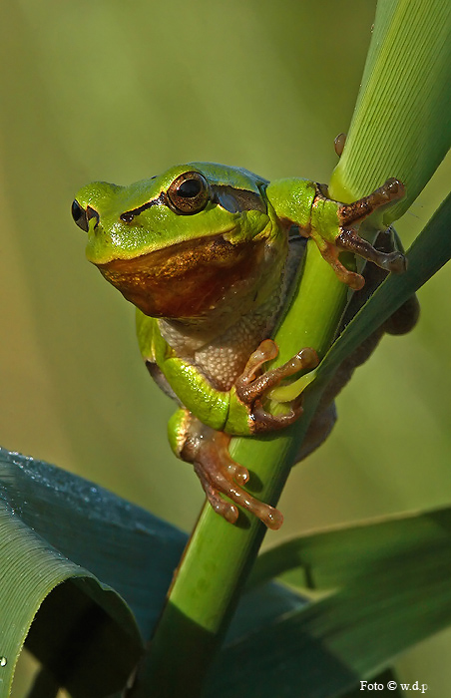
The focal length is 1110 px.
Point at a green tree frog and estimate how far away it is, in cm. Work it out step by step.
Position in the image: (219, 294)
Edges: (219, 166), (230, 522)
Size in the image = √((230 − 219)² + (522 − 166)²) = 356 px
True size ≈ 3.1 cm
Distance from the camera = focal length × true size ÷ size in the image = 1110 × 3.1 ÷ 356 = 9.7 cm
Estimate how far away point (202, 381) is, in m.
0.107
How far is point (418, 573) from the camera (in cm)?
9.5
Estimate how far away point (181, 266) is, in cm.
9.4
